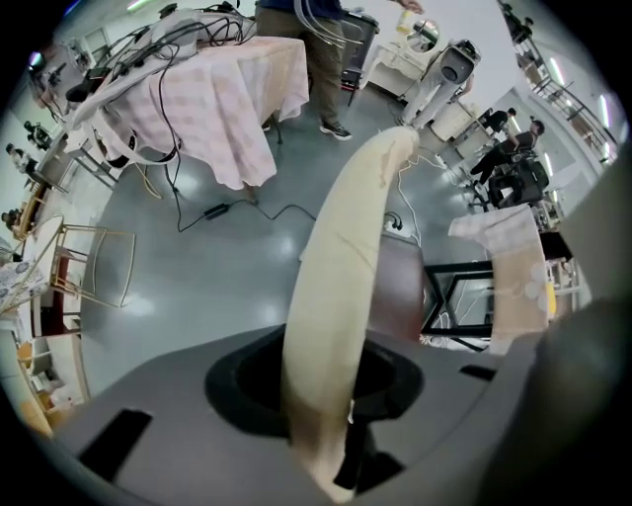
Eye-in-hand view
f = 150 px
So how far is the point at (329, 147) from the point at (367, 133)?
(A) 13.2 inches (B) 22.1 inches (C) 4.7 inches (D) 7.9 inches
B
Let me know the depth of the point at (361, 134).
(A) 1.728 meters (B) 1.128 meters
B
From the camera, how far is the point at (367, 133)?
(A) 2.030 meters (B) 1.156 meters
B
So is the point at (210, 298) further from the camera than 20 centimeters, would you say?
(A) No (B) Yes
B
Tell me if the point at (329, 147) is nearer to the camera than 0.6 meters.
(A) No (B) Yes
A
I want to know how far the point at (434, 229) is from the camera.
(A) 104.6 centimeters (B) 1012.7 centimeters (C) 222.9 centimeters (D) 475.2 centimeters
A
